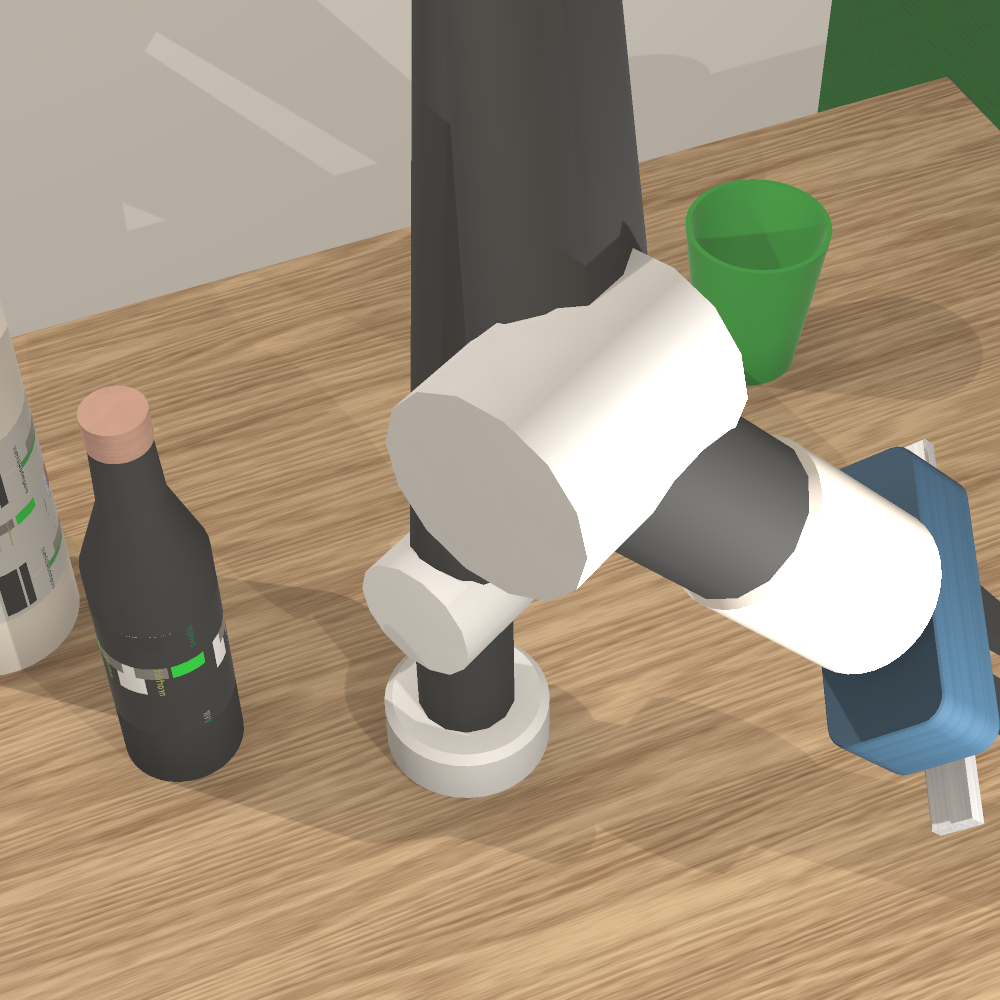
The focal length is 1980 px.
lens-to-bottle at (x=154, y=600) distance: 88.0 cm
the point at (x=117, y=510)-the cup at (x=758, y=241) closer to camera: the point at (x=117, y=510)
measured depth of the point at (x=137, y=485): 84.7 cm
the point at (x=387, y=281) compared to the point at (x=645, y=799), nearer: the point at (x=645, y=799)
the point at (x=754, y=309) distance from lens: 111.1 cm
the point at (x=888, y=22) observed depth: 276.2 cm
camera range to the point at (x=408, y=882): 94.2 cm
